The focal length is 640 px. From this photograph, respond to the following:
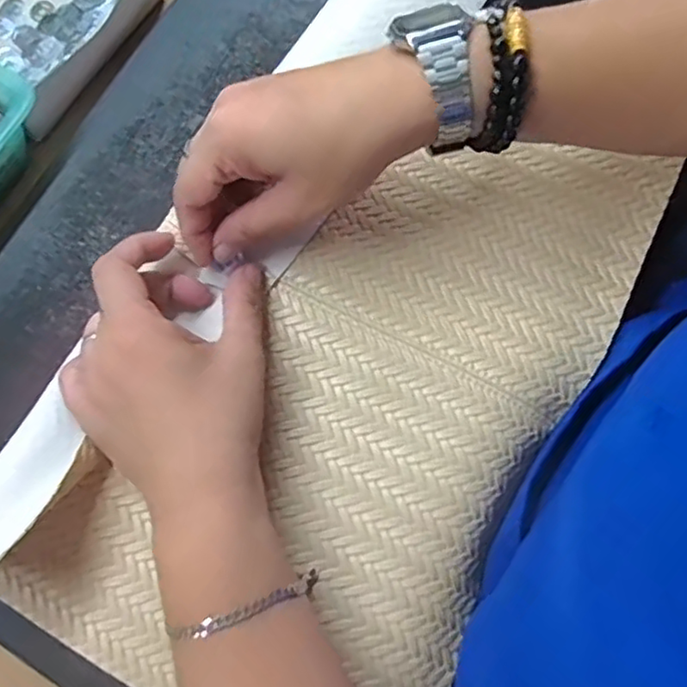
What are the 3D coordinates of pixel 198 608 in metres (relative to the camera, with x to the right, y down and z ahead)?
(-0.058, 0.105, 0.265)

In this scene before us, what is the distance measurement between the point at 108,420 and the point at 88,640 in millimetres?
105

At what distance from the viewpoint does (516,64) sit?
25.8cm

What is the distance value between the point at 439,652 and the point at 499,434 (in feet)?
0.343

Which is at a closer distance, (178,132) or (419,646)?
(419,646)

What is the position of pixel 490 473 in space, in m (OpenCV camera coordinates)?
(0.071, 0.062, 0.324)

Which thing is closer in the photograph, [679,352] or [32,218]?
[679,352]

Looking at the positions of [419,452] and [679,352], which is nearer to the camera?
[679,352]

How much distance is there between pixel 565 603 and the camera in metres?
0.231

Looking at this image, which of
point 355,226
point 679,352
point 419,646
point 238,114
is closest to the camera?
point 679,352

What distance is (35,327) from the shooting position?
339 millimetres

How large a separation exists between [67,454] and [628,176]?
326 mm

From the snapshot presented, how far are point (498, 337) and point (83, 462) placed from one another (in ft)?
0.698

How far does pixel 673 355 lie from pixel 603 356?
0.321ft

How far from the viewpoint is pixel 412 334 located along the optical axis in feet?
1.101

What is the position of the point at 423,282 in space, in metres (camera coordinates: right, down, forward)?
(0.042, -0.033, 0.345)

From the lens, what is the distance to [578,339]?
33.7cm

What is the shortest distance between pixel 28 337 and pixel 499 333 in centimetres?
24.8

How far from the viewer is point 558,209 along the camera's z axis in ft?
1.157

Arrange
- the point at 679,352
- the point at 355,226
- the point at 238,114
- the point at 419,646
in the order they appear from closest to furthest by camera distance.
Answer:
1. the point at 679,352
2. the point at 238,114
3. the point at 419,646
4. the point at 355,226

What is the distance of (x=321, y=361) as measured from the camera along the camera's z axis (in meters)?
0.335

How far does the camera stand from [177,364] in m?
0.281

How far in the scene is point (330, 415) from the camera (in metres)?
0.331
